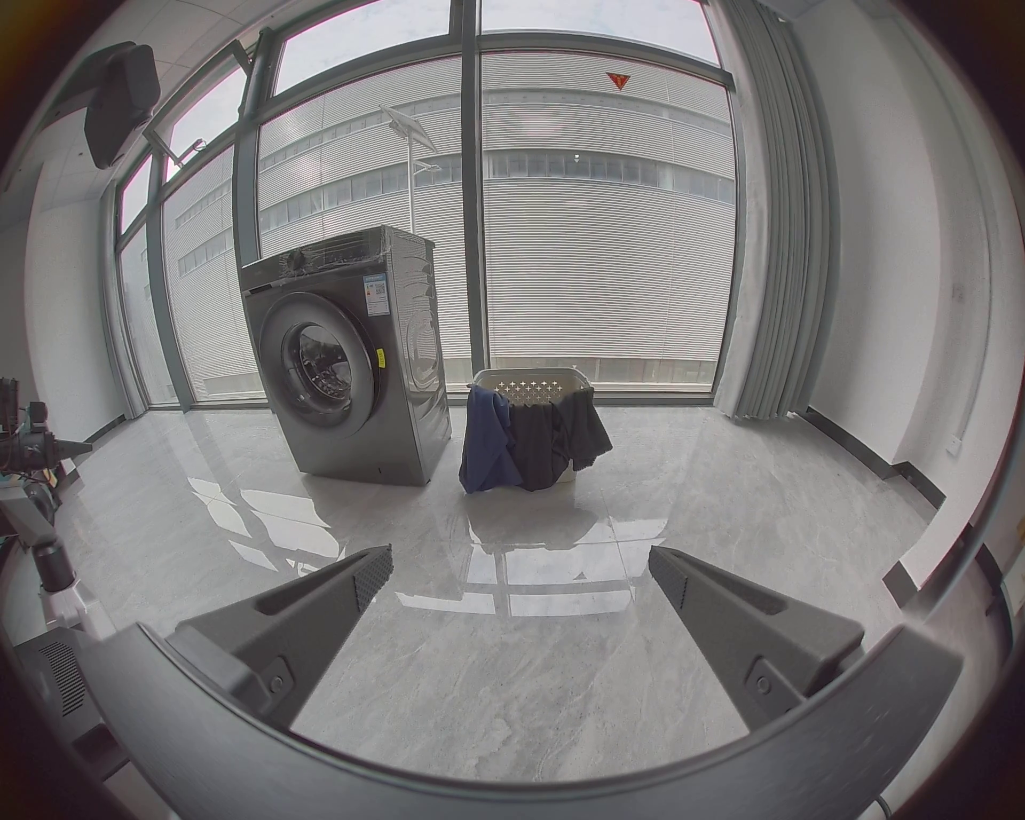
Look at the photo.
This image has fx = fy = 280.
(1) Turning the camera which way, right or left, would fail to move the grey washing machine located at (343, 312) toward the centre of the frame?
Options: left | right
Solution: right
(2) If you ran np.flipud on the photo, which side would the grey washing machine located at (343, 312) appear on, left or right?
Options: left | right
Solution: left
